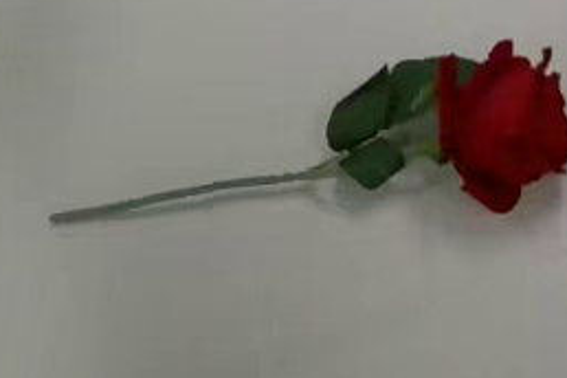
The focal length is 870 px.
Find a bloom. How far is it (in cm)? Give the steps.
Position in the image: (510, 126)
Edge pixels: (485, 62), (522, 189)
Span in pixels = √((522 - 485)² + (189 - 62)²) = 132 px
Real span ≈ 6.8 cm
Distance from the camera = focal length × real span / span in pixels = 870 × 6.8 / 132 = 44.8 cm
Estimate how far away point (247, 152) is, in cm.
53.5
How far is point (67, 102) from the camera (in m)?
0.610
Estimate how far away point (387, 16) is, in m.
0.570
